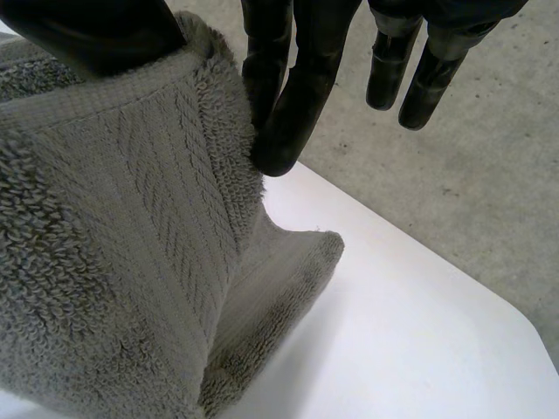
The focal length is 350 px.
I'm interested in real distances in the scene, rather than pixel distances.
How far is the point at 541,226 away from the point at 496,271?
10.4 centimetres

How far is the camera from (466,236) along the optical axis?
618 mm

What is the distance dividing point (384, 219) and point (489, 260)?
0.194m

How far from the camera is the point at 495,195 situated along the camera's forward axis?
0.584 metres

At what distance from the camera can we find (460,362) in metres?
0.374

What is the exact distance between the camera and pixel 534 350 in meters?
0.492

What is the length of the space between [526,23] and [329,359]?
57.3cm

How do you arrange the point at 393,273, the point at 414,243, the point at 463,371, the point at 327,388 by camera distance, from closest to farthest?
the point at 327,388 < the point at 463,371 < the point at 393,273 < the point at 414,243

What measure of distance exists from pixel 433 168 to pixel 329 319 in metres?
0.394

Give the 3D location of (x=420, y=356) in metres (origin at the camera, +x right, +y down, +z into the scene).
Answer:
(0.150, 0.156, 0.355)

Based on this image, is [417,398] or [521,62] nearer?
[417,398]

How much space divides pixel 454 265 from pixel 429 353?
32.1 centimetres

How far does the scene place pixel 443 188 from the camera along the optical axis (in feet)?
2.025

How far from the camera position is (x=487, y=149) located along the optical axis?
22.63 inches

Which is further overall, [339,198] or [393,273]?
[339,198]

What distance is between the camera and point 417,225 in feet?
2.132

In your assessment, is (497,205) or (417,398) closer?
(417,398)

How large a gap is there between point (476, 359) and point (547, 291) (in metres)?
0.302

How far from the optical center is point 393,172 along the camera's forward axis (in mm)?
647

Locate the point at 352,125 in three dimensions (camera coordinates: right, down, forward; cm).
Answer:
(14.6, -15.6, 65.9)

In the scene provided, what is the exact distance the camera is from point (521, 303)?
60.3cm

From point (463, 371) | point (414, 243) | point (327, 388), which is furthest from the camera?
point (414, 243)

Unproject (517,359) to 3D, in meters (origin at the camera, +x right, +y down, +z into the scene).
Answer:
(0.312, 0.198, 0.441)
